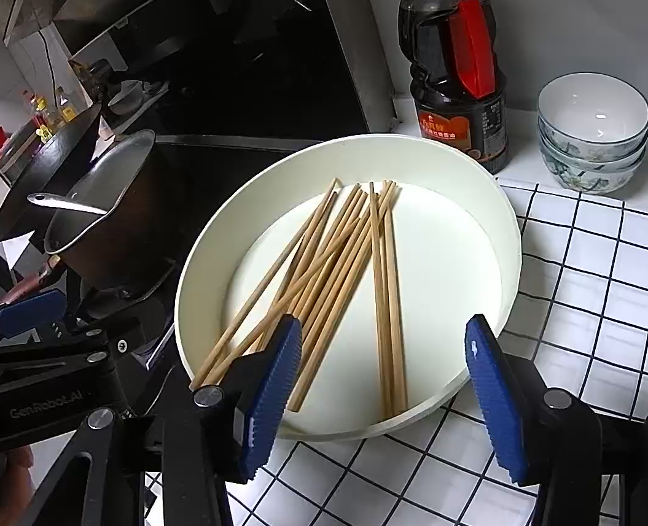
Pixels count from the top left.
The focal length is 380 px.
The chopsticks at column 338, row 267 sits 34.2 cm from the camera.
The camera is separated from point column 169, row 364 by 38.8 cm.
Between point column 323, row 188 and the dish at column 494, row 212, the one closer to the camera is the dish at column 494, row 212.
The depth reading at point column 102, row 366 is 10.1 cm.
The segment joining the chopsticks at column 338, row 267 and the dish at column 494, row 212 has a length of 14.5 cm.
